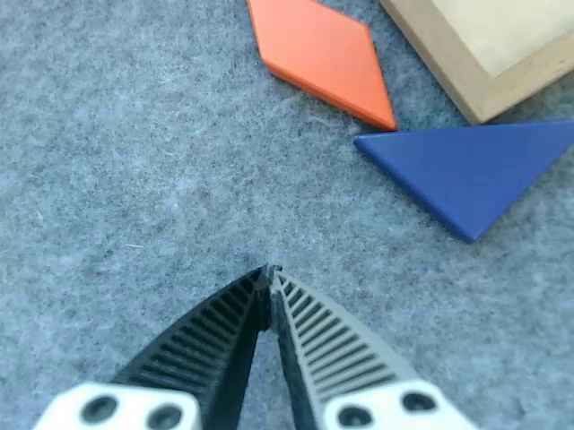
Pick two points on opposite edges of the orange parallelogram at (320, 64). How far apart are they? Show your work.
Actual size ~ 2.6 cm
Endpoints: (307, 91), (346, 16)
Apparent size = sqrt((346 - 307)**2 + (91 - 16)**2) = 85 px
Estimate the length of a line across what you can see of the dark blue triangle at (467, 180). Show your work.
Actual size ~ 3.4 cm
Endpoints: (463, 127), (472, 242)
Apparent size = sqrt((472 - 463)**2 + (242 - 127)**2) = 115 px
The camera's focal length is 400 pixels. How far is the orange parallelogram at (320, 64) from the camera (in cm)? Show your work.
Depth = focal length * actual size / apparent size = 400 * 2.6 / 85 = 12.2 cm
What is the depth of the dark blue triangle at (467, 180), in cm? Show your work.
Depth = focal length * actual size / apparent size = 400 * 3.4 / 115 = 11.8 cm
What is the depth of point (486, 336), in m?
0.12
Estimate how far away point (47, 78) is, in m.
0.16
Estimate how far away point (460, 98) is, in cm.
12.3
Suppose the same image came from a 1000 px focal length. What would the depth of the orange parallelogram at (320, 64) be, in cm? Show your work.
Depth = focal length * actual size / apparent size = 1000 * 2.6 / 85 = 30.6 cm
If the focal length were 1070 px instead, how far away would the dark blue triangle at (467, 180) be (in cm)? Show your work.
Depth = focal length * actual size / apparent size = 1070 * 3.4 / 115 = 31.6 cm
